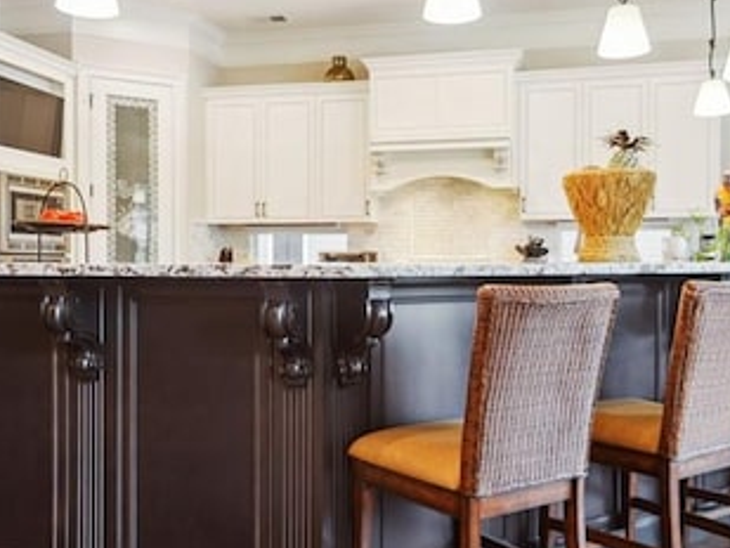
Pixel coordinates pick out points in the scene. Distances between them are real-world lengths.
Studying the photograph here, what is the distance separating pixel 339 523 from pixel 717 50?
4505 millimetres

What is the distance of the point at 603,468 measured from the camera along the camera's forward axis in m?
2.77

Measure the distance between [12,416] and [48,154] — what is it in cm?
320

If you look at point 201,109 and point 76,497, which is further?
point 201,109

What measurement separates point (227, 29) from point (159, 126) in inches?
38.1

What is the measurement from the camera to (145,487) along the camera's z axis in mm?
2288

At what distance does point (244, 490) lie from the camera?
2215mm

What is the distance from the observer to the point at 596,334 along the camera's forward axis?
192 centimetres

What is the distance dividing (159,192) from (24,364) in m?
3.48

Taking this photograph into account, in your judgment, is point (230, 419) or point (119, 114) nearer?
point (230, 419)

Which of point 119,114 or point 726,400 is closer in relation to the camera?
point 726,400

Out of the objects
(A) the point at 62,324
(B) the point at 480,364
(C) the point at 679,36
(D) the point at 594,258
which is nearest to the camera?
(B) the point at 480,364

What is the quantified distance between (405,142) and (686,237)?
2354mm

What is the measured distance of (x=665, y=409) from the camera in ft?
6.98

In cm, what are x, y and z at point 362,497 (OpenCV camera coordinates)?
(-1, 59, 212)

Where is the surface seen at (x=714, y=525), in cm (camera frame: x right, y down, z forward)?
(109, 78, 249)

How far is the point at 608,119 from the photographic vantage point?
208 inches

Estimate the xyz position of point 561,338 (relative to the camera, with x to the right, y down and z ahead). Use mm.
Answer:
(453, 150, 1851)

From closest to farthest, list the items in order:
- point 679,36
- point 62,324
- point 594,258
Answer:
point 62,324 → point 594,258 → point 679,36

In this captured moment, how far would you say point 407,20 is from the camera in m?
5.75

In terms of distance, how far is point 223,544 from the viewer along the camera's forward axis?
2.23 metres

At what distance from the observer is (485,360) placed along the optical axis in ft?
5.81

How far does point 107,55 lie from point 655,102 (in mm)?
3711
